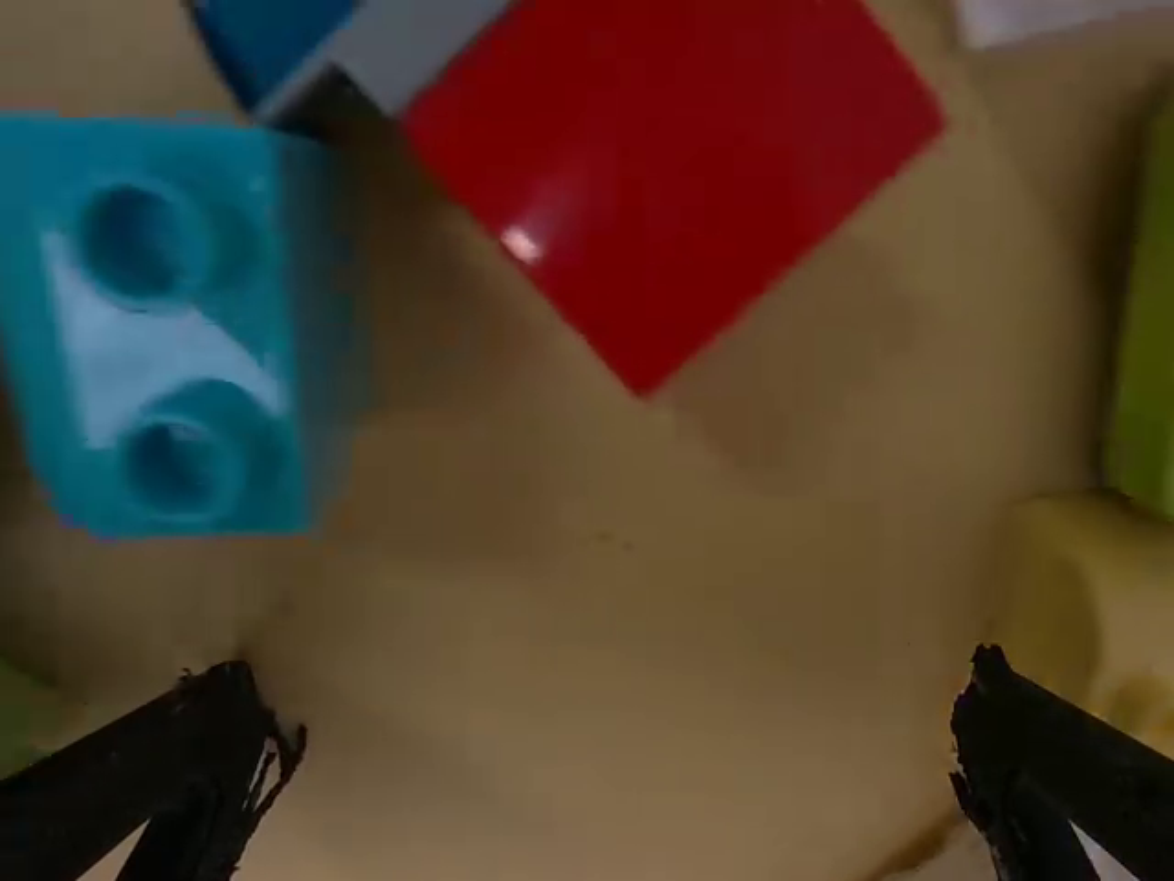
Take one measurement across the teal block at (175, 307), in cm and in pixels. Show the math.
True span: about 3.3 cm
Opposite edges: (175, 123), (175, 535)
Apparent span = 535 - 123 = 412 px
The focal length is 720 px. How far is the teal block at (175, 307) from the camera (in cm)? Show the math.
Distance from the camera = focal length * true span / apparent span = 720 * 3.3 / 412 = 5.8 cm
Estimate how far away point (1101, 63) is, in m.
0.09
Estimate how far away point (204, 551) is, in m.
0.09
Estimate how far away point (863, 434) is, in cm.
9.9
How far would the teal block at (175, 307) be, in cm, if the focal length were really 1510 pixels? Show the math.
Distance from the camera = focal length * true span / apparent span = 1510 * 3.3 / 412 = 12.1 cm
